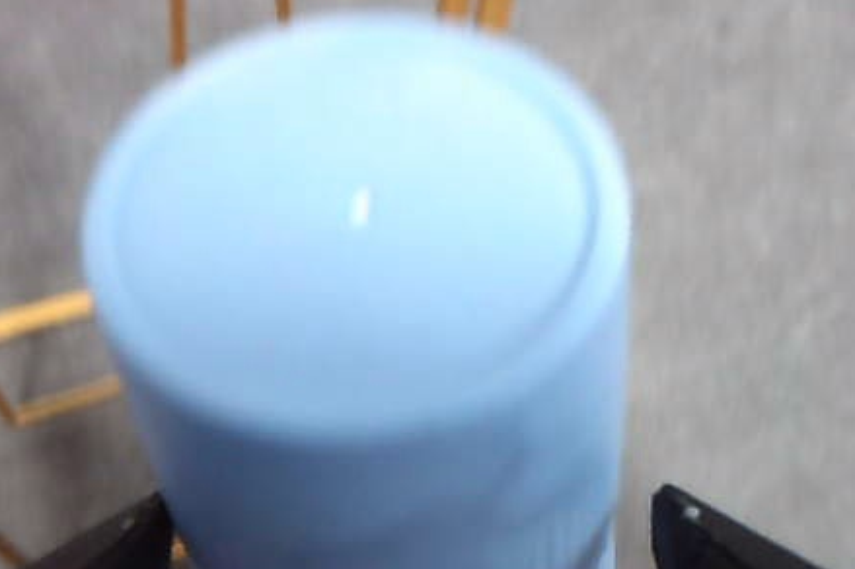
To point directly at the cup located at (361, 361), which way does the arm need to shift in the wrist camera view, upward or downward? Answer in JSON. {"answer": "up"}
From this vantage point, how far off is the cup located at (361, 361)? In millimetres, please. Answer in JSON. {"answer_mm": 84}
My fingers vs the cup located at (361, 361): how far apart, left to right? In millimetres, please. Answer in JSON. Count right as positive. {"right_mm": -5}
